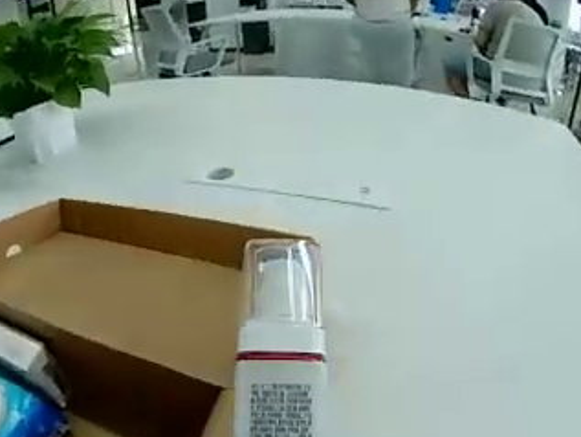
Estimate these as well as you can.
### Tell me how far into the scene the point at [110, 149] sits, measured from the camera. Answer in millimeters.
717 mm

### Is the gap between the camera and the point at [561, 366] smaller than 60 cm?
yes

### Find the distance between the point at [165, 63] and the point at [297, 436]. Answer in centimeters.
277.5 cm

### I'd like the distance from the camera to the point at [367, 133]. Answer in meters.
0.701 m

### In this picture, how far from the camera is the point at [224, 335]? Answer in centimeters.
24.4 cm

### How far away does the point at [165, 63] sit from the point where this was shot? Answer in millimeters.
2465 mm

